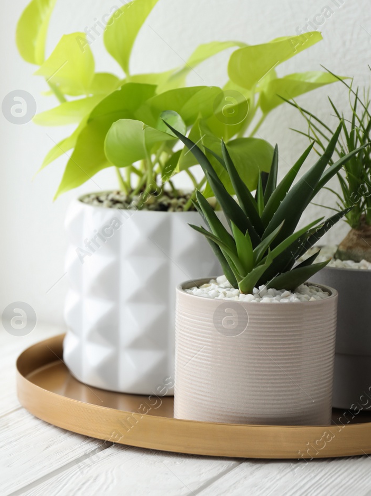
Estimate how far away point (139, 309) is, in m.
1.198
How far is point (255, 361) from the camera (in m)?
1.105
